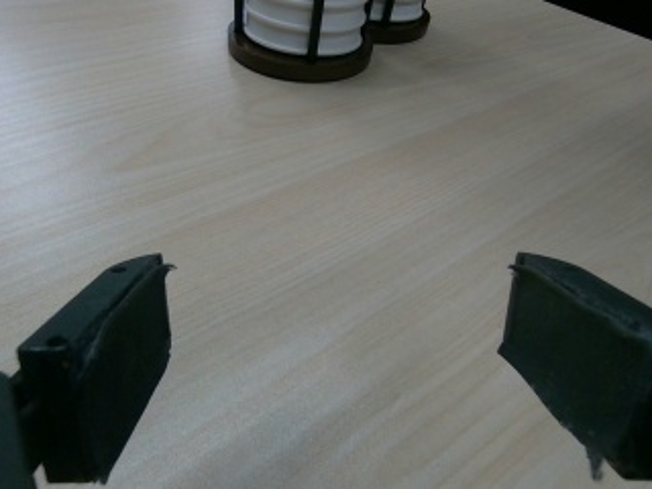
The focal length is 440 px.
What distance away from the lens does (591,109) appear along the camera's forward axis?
32.3 centimetres

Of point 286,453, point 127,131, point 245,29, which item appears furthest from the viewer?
point 245,29

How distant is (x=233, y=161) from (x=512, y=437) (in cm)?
17.1

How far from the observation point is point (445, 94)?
311 millimetres

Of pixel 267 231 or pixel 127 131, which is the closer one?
pixel 267 231

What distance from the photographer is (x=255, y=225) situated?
0.644 ft

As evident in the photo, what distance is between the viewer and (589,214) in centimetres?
23.5

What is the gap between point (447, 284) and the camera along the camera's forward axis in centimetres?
18.7

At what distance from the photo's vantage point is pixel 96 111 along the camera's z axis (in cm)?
24.3

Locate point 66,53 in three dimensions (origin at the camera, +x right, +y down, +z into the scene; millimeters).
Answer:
(-175, -128, 287)

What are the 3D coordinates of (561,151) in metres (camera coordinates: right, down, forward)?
(0.143, -0.057, 0.276)

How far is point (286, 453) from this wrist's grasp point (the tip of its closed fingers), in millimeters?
59

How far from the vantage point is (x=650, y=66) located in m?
0.394

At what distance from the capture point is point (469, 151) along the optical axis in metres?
0.263

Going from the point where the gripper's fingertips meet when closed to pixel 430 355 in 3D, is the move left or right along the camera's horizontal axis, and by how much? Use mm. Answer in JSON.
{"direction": "right", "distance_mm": 34}

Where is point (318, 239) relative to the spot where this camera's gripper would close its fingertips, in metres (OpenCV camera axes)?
(-0.007, -0.010, 0.082)

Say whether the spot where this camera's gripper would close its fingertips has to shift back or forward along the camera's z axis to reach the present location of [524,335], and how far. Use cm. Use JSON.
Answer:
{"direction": "back", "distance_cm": 2.1}

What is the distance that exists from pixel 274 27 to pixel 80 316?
26.4cm

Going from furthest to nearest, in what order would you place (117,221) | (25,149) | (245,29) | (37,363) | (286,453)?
(245,29)
(25,149)
(117,221)
(286,453)
(37,363)

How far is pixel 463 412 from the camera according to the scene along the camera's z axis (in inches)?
5.82

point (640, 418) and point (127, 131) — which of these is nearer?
point (640, 418)

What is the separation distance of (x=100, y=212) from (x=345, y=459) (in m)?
0.142

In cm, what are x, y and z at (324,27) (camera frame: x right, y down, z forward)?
(-0.1, -13.8, 28.1)

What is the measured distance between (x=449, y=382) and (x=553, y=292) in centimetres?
8.1

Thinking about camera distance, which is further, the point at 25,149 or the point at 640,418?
the point at 25,149

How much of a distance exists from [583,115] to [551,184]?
0.102 m

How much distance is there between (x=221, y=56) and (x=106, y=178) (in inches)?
5.94
